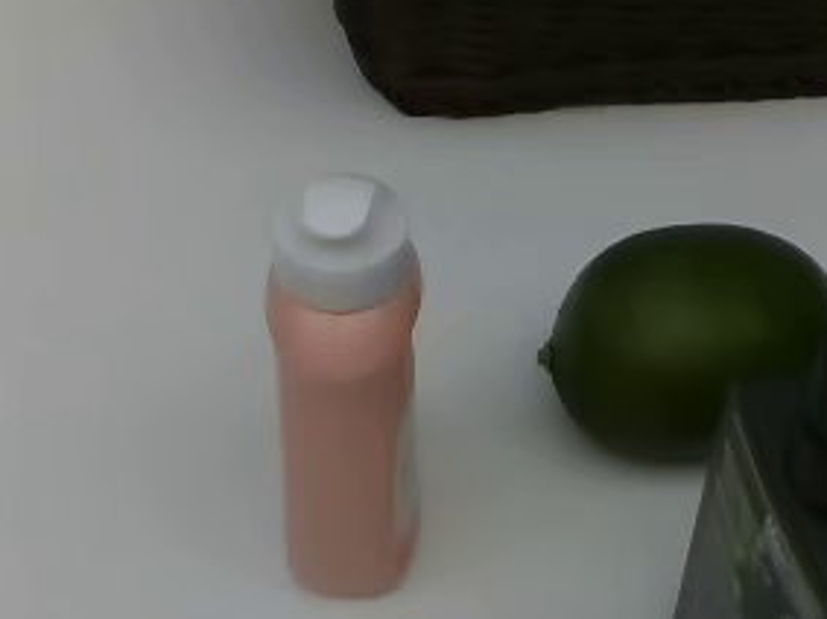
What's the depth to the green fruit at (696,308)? 431 mm.
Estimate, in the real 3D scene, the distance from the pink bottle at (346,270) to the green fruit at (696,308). 115 mm.
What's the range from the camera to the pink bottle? 350 mm.
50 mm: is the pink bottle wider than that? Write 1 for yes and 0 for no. 0
